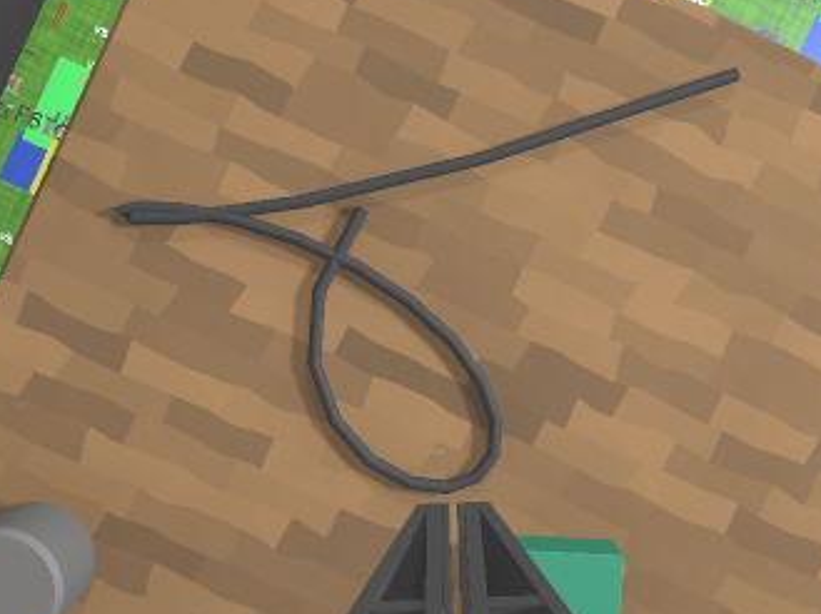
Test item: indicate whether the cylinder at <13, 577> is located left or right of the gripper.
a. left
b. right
a
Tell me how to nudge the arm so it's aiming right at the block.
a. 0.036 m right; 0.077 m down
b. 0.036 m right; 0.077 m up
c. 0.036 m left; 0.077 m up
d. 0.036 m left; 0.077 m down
a
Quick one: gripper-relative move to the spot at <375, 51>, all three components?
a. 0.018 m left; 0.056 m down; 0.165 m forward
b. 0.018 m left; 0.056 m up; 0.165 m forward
b
